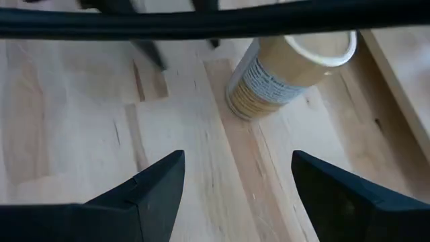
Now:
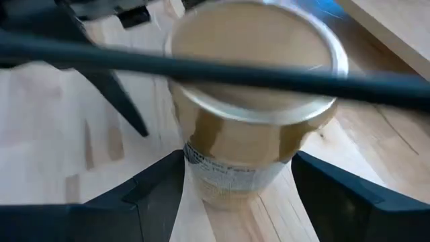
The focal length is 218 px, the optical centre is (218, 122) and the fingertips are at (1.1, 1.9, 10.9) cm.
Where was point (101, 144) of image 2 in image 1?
[149, 82]
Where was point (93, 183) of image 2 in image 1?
[148, 113]
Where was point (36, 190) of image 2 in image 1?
[102, 114]
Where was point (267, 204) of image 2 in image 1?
[266, 137]
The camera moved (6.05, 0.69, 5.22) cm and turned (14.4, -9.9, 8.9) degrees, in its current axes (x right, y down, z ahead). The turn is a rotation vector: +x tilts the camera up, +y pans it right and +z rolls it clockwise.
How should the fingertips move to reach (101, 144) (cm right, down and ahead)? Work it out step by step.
Same point in image 1: (149, 82)
Lens distortion: small
Corrected for the turn = (149, 82) rotated by (-14.4, 9.9, -8.9) degrees = (188, 145)
Shift in x = 188 - 101 = 87 px
Pixels from centre = 188 - 218 = -30 px
Depth = (focal length * move right - pixels from centre * move ahead) / shift = (218 * 6.05 - (-30) * 5.22) / 87 = (1318.9 - (-156.6)) / 87 = 1475.5 / 87 = 17.0 cm
Right of the camera = (x - centre x) * depth / focal length = (101 - 218) * 17.0 / 218 = -9.1 cm
Down from the camera = (y - centre y) * depth / focal length = (144 - 122) * 17.0 / 218 = 1.7 cm
Offset = (right, down, depth) - fingertips = (-9.1, 1.7, 17.0) - (1.1, 1.9, 10.9) = (-10.2, -0.2, 6.1) cm
Between the fingers? no
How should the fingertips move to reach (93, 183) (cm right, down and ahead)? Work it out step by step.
Same point in image 1: (148, 113)
Lens distortion: small
Corrected for the turn = (148, 113) rotated by (-14.4, 9.9, -8.9) degrees = (190, 176)
Shift in x = 190 - 93 = 97 px
Pixels from centre = 190 - 218 = -28 px
Depth = (focal length * move right - pixels from centre * move ahead) / shift = (218 * 6.05 - (-28) * 5.22) / 97 = (1318.9 - (-146.16)) / 97 = 1465.06 / 97 = 15.1 cm
Right of the camera = (x - centre x) * depth / focal length = (93 - 218) * 15.1 / 218 = -8.7 cm
Down from the camera = (y - centre y) * depth / focal length = (183 - 122) * 15.1 / 218 = 4.2 cm
Offset = (right, down, depth) - fingertips = (-8.7, 4.2, 15.1) - (1.1, 1.9, 10.9) = (-9.8, 2.3, 4.2) cm
Between the fingers? no
